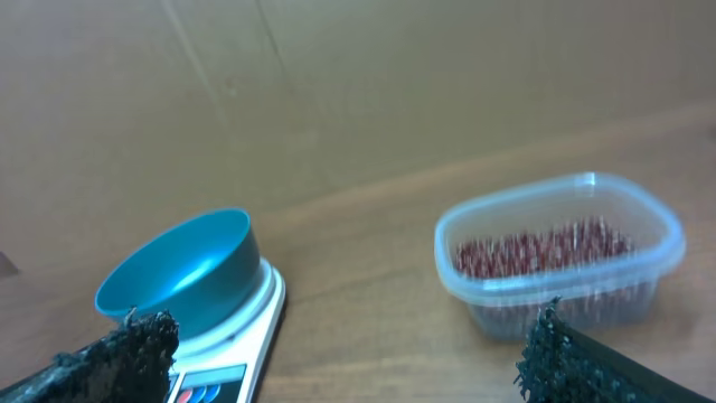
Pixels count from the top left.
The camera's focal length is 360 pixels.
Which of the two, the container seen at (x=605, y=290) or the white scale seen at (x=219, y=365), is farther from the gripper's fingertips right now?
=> The white scale.
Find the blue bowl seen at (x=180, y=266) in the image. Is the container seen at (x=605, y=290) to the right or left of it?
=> Right.
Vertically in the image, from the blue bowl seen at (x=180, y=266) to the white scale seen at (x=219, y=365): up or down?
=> Down.
